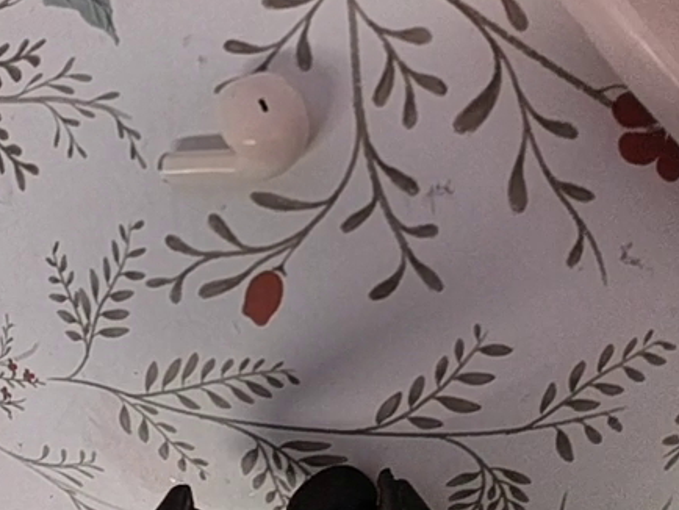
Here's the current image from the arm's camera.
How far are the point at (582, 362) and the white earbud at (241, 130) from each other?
0.072 meters
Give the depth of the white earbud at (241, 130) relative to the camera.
0.084 meters
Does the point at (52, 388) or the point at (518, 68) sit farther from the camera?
the point at (52, 388)
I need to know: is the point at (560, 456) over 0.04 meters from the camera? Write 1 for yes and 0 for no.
1
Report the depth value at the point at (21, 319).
0.117 meters
